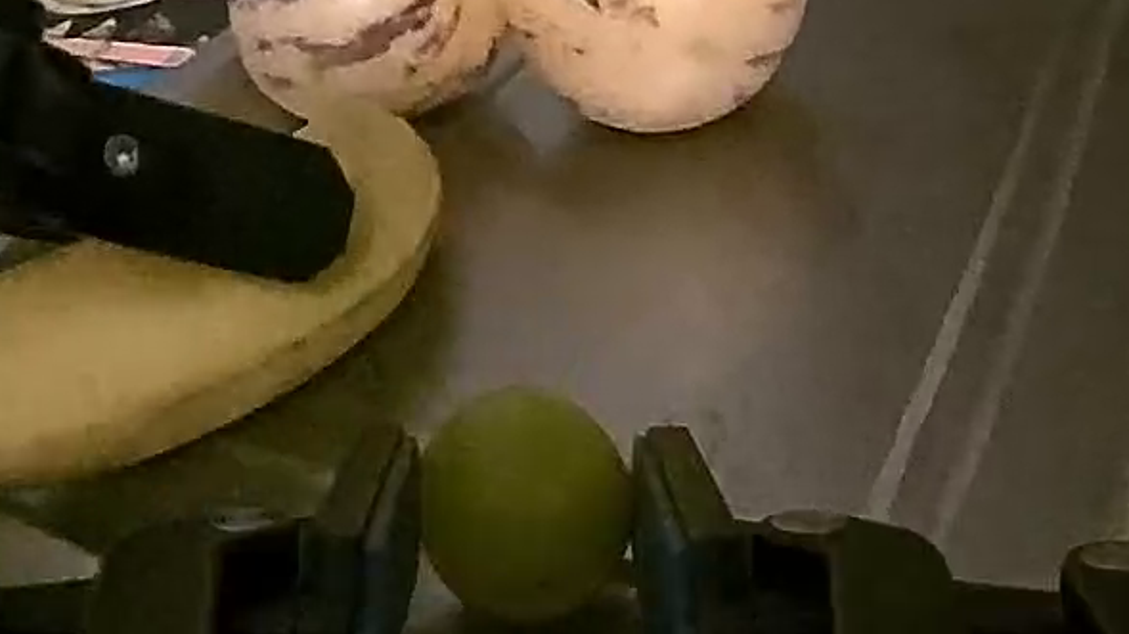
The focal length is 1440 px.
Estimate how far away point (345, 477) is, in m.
0.12
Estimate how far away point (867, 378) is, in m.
0.19
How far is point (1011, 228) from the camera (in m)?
0.21
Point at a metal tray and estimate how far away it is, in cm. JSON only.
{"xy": [990, 282], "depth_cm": 20.6}
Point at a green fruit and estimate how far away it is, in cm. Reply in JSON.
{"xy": [523, 479], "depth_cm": 14.1}
